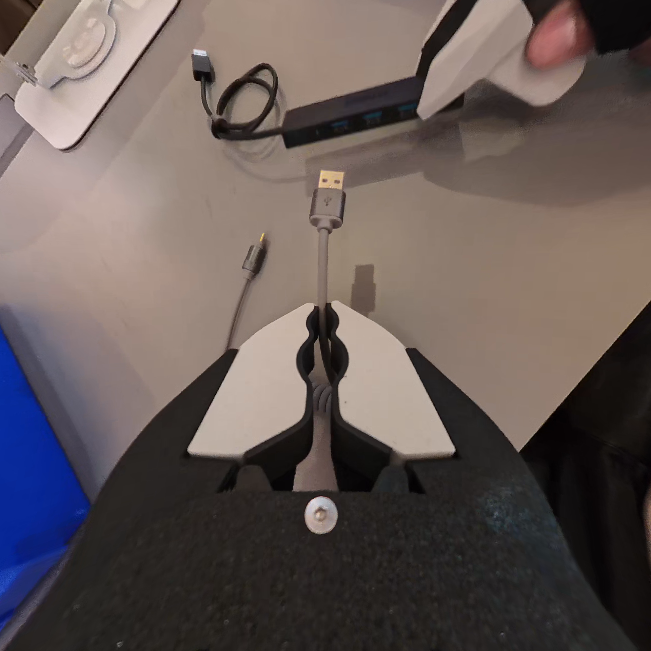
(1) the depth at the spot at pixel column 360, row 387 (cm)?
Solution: 8.0 centimeters.
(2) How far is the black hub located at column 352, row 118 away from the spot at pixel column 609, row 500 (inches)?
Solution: 14.6 inches.
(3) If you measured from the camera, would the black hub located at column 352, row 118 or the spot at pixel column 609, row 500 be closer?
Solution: The black hub located at column 352, row 118.
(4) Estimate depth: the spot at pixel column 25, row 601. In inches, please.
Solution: 8.5 inches.
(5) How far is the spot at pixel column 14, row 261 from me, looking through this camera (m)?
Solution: 0.298 meters.
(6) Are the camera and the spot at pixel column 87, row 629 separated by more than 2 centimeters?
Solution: Yes.
